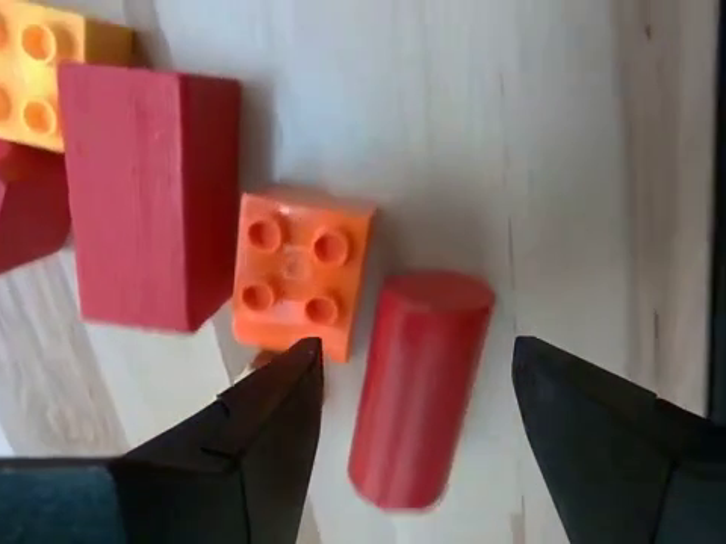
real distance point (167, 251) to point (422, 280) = 6.3 cm.
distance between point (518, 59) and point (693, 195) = 5.6 cm.
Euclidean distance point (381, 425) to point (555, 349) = 5.0 cm.
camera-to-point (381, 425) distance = 12.4 cm.
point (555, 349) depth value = 9.6 cm.
